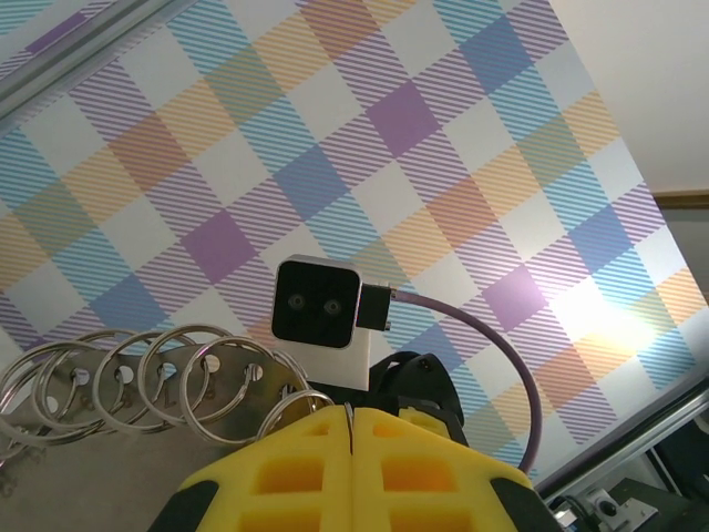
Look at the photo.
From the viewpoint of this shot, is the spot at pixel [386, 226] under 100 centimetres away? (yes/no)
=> Yes
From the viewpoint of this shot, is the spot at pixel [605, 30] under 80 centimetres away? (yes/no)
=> No
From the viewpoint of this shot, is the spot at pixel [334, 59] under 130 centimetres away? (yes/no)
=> Yes
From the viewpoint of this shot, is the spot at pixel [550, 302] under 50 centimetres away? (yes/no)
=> No
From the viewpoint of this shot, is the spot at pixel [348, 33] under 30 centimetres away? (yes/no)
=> No
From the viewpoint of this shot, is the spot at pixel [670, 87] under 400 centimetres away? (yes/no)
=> Yes
